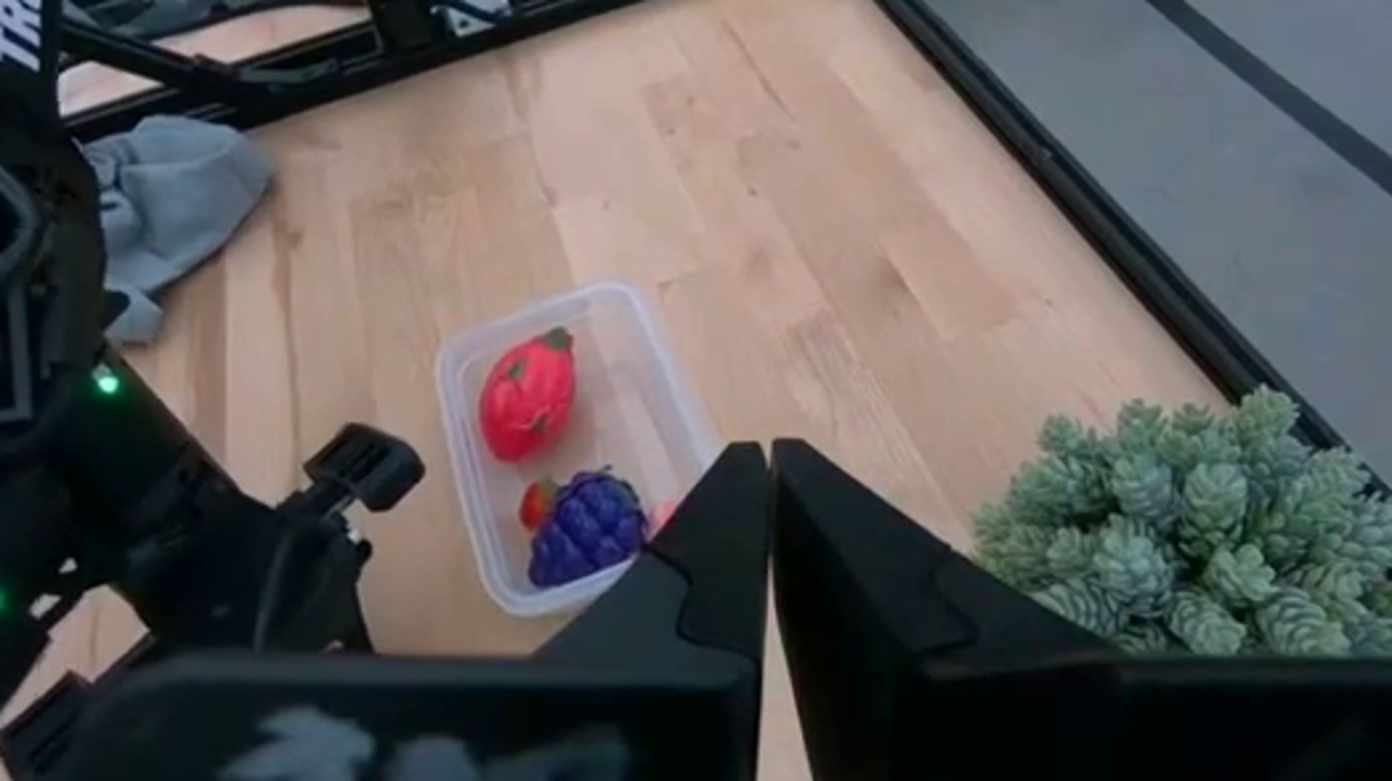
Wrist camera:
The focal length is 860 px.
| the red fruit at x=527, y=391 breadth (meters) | 0.049 |
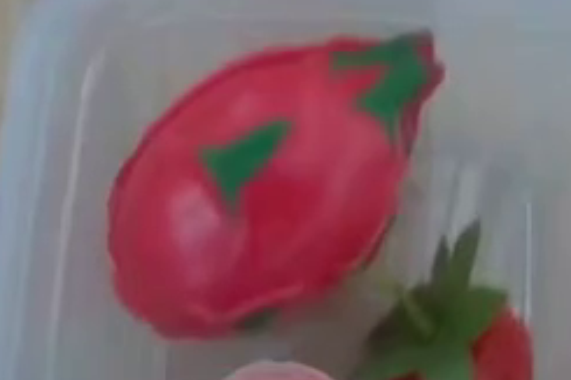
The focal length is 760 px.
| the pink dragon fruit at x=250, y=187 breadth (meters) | 0.062 |
